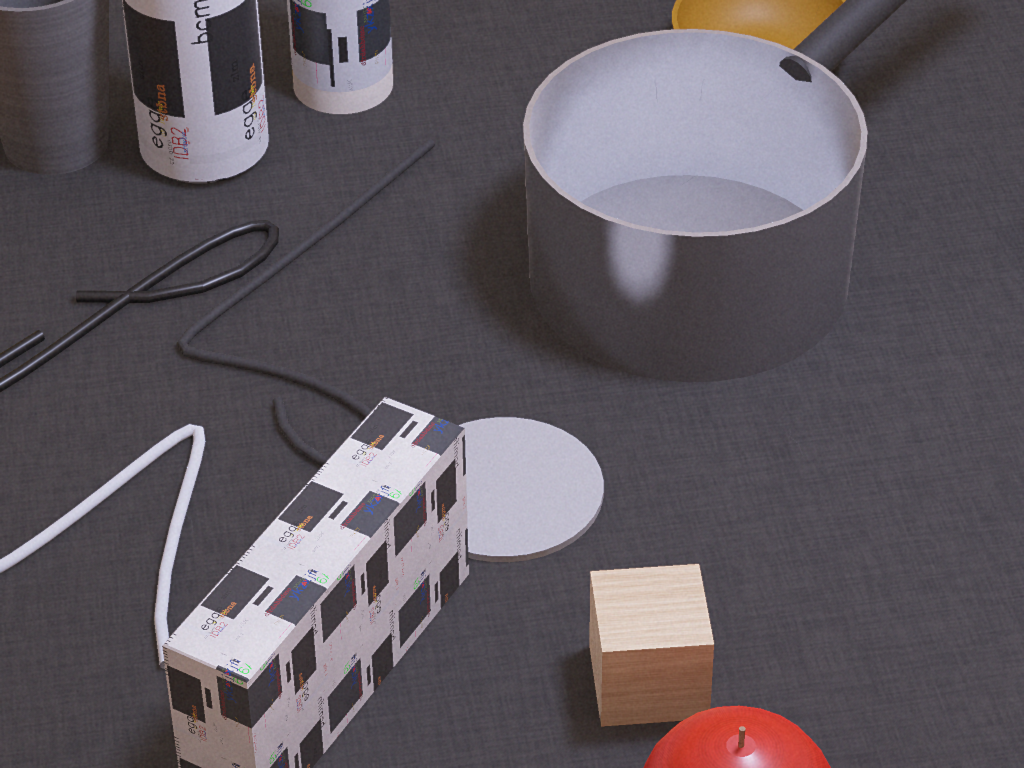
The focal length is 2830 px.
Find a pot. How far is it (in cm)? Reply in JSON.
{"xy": [697, 170], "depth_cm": 151.8}
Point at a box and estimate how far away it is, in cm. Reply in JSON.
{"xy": [324, 599], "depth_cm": 117.3}
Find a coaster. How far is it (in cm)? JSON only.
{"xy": [527, 489], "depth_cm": 134.2}
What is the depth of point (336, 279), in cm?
146.5
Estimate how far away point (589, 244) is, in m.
1.37
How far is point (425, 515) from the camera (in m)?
1.24
